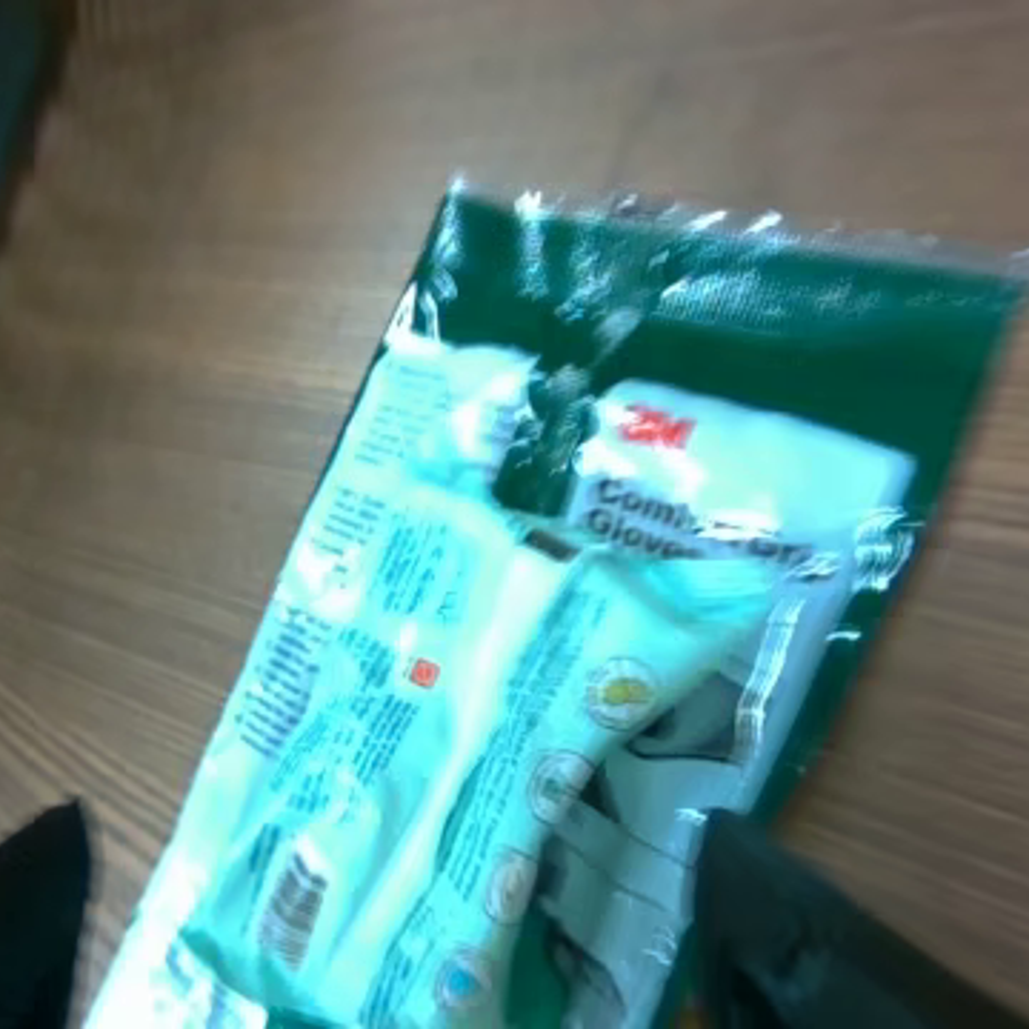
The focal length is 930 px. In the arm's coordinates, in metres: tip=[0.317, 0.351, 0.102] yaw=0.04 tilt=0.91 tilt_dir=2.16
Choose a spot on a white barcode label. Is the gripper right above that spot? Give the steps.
White barcode label: at (290, 918)
Going straight down, the gripper lands at: (703, 835)
Gap right in the picture ≈ -0.074 m
Gap up in the picture ≈ -0.017 m
Picture right, in the arm's axes = (cos(yaw), sin(yaw)) = (cos(0.04), sin(0.04)) = (0.999, 0.040)
Picture up, in the arm's axes = (-sin(yaw), cos(yaw)) = (-0.040, 0.999)
Move = gap right × picture right + gap up × picture up = -0.074 × (0.999, 0.040) + (-0.017) × (-0.040, 0.999) = (-0.073, -0.020) m
Goal = tip + move = (0.317, 0.351) + (-0.073, -0.020) = (0.244, 0.331) m
Distance to move = √((-0.073)² + (-0.020)²) = 0.076 m
Lined up (within 0.02 m)? 0.076 ≥ 0.02, so no
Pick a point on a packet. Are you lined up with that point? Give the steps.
Packet: at (681, 375)
Going straight down, the gripper lands at: (703, 835)
Gap right in the picture ≈ 0.008 m (as if seen from straight overhead; perspective puts the point's pixel left of the landing spot)
Gap up in the picture ≈ 0.093 m
Picture right, in the arm's axes = (cos(yaw), sin(yaw)) = (cos(0.04), sin(0.04)) = (0.999, 0.040)
Picture up, in the arm's axes = (-sin(yaw), cos(yaw)) = (-0.040, 0.999)
Move = gap right × picture right + gap up × picture up = 0.008 × (0.999, 0.040) + 0.093 × (-0.040, 0.999) = (0.004, 0.093) m
Goal = tip + move = (0.317, 0.351) + (0.004, 0.093) = (0.321, 0.444) m
Distance to move = √(0.004² + 0.093²) = 0.093 m
Lined up (within 0.02 m)? 0.093 ≥ 0.02, so no
